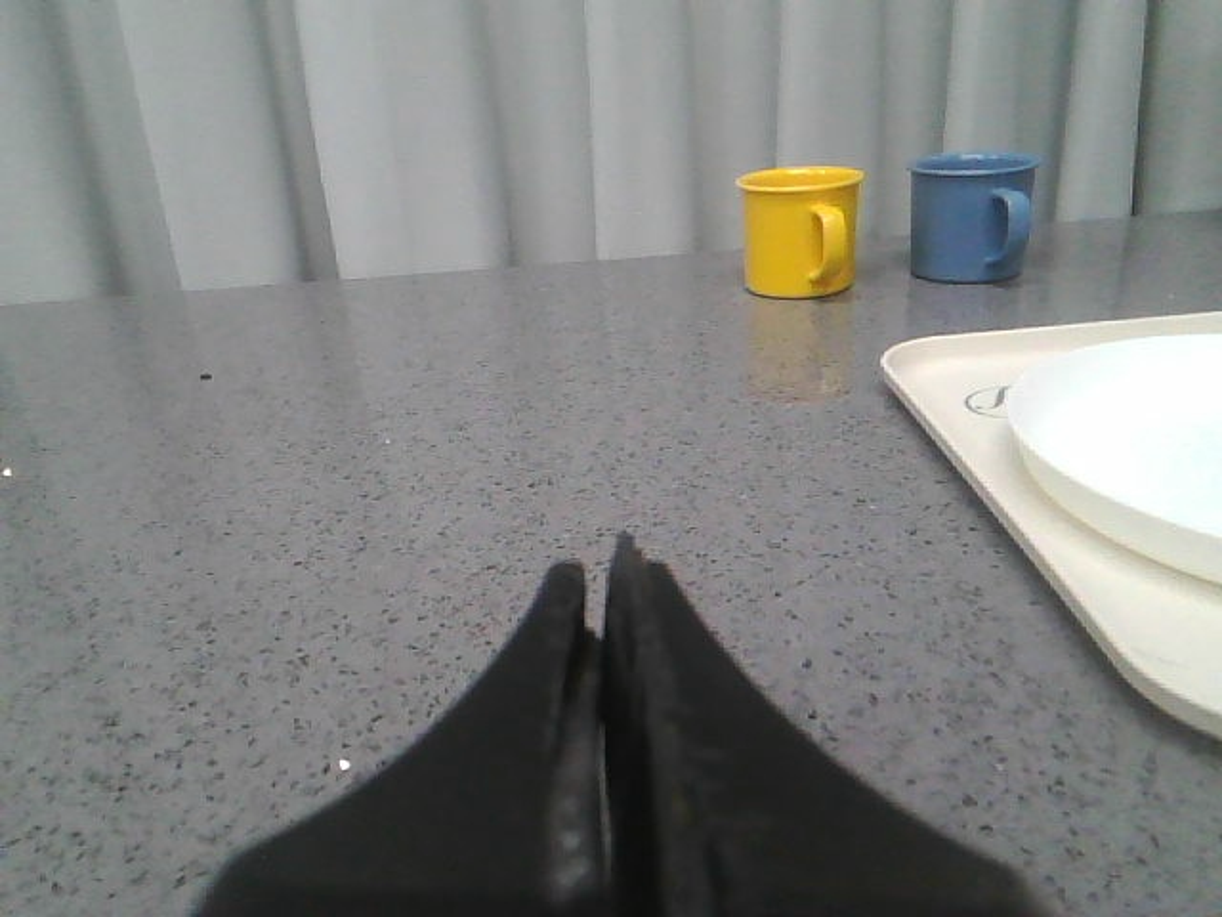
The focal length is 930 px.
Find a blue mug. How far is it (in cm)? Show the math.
Position in the image: (972, 214)
Opposite edges: (911, 218), (1032, 218)
Span in pixels = 1032 - 911 = 121 px
True span: about 7.1 cm
Distance from the camera = focal length * true span / span in pixels = 930 * 7.1 / 121 = 54.6 cm
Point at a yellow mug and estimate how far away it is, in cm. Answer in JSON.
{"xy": [802, 230], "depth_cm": 54.4}
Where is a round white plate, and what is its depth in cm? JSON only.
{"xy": [1127, 449], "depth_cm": 34.0}
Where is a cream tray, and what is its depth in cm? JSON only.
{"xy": [955, 392], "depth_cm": 40.6}
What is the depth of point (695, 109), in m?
0.686
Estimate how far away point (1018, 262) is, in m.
0.560
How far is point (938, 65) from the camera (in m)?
0.683
